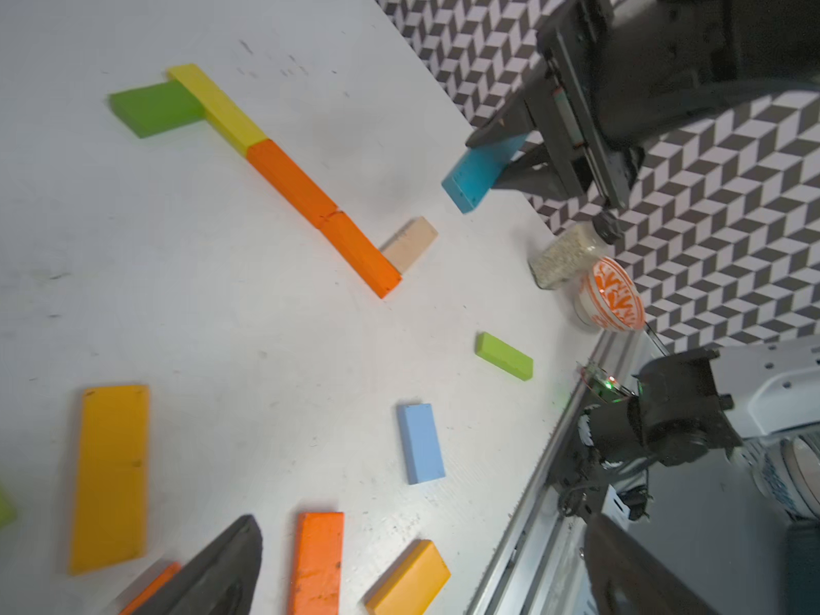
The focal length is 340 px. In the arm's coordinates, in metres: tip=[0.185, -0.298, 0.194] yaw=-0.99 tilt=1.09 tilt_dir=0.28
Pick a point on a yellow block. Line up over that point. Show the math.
Yellow block: pixel (109, 511)
Where the gripper would land: (275, 535)
Error right in the picture ~ -0.090 m
Error up in the picture ~ 0.010 m
Picture right, in the arm's axes = (cos(yaw), sin(yaw)) = (cos(-0.99), sin(-0.99)) = (0.549, -0.836)
Picture up, in the arm's axes = (-sin(yaw), cos(yaw)) = (0.836, 0.549)
Move = error right * picture right + error up * picture up = -0.090 * (0.549, -0.836) + 0.010 * (0.836, 0.549) = (-0.041, 0.081) m
Target = tip + move = (0.185, -0.298) + (-0.041, 0.081) = (0.144, -0.217) m
Length of the move = sqrt((-0.041)**2 + 0.081**2) = 0.091 m
Lined up before moving (within 0.02 m)? 0.091 >= 0.02, so no
